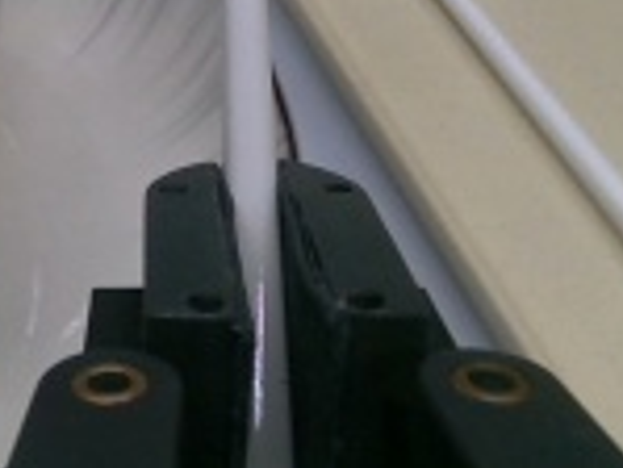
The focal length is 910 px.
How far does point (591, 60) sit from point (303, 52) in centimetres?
6.1

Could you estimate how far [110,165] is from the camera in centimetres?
17.1

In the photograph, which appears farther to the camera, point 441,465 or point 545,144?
point 545,144

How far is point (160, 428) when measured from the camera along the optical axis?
2.58 inches

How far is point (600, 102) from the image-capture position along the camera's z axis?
0.654 feet

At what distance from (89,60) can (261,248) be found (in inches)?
3.73

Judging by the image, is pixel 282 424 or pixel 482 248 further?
pixel 482 248

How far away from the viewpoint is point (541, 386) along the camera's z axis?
0.07 metres

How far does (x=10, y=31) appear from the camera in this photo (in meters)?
0.18

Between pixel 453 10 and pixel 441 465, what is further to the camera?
pixel 453 10

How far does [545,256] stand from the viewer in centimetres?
17.9

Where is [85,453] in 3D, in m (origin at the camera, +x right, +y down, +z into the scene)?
(-0.016, 0.015, 0.062)

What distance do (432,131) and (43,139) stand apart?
7.9cm

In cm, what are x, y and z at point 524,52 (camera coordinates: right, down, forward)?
(4.5, -4.0, 20.5)

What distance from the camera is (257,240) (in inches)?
4.08

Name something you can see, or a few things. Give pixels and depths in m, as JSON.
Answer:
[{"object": "plate", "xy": [81, 106], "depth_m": 0.177}]

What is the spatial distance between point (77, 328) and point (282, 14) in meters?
0.09

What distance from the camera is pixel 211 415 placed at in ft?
0.26
